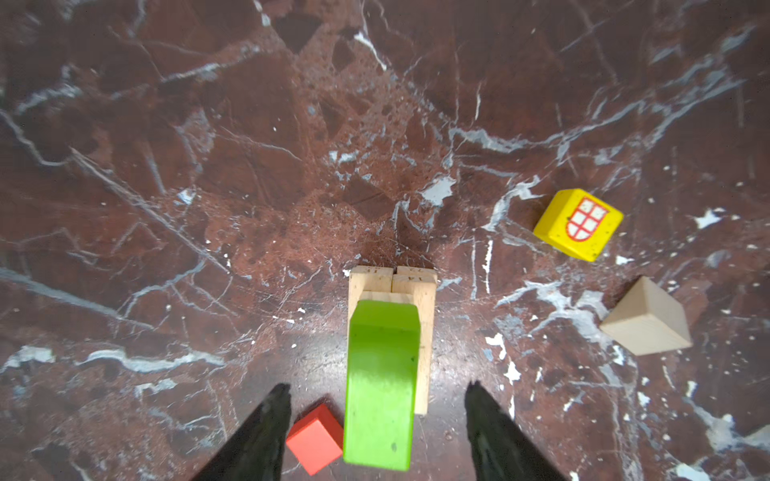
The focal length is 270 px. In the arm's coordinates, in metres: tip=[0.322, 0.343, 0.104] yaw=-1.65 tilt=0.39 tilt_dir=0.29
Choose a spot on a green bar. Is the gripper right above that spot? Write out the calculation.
Green bar: at (383, 344)
Where the gripper would land: (378, 368)
Offset right in the picture ≈ 0.002 m
Offset up in the picture ≈ 0.010 m
Picture right, in the arm's axes = (cos(yaw), sin(yaw)) = (cos(-1.65), sin(-1.65)) = (-0.079, -0.997)
Picture up, in the arm's axes = (-sin(yaw), cos(yaw)) = (0.997, -0.079)
Move = offset right × picture right + offset up × picture up = 0.002 × (-0.079, -0.997) + 0.010 × (0.997, -0.079) = (0.010, -0.003) m
Target = tip + move = (0.322, 0.343) + (0.010, -0.003) = (0.332, 0.340) m
Length of the move = √(0.010² + (-0.003)²) = 0.010 m
Lined up (within 0.02 m)? 0.010 < 0.02, so yes
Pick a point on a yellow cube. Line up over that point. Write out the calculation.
Yellow cube: at (578, 223)
Where the gripper would land: (378, 368)
Offset right in the picture ≈ 0.104 m
Offset up in the picture ≈ 0.055 m
Picture right, in the arm's axes = (cos(yaw), sin(yaw)) = (cos(-1.65), sin(-1.65)) = (-0.079, -0.997)
Picture up, in the arm's axes = (-sin(yaw), cos(yaw)) = (0.997, -0.079)
Move = offset right × picture right + offset up × picture up = 0.104 × (-0.079, -0.997) + 0.055 × (0.997, -0.079) = (0.047, -0.108) m
Target = tip + move = (0.322, 0.343) + (0.047, -0.108) = (0.369, 0.235) m
Length of the move = √(0.047² + (-0.108)²) = 0.118 m
Lined up before the move (within 0.02 m)? 0.118 ≥ 0.02, so no
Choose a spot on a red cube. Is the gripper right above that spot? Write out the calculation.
Red cube: at (314, 439)
Where the gripper would land: (378, 368)
Offset right in the picture ≈ -0.051 m
Offset up in the picture ≈ -0.084 m
Picture right, in the arm's axes = (cos(yaw), sin(yaw)) = (cos(-1.65), sin(-1.65)) = (-0.079, -0.997)
Picture up, in the arm's axes = (-sin(yaw), cos(yaw)) = (0.997, -0.079)
Move = offset right × picture right + offset up × picture up = -0.051 × (-0.079, -0.997) + (-0.084) × (0.997, -0.079) = (-0.080, 0.057) m
Target = tip + move = (0.322, 0.343) + (-0.080, 0.057) = (0.242, 0.400) m
Length of the move = √((-0.080)² + 0.057²) = 0.098 m
Lined up (within 0.02 m)? 0.098 ≥ 0.02, so no
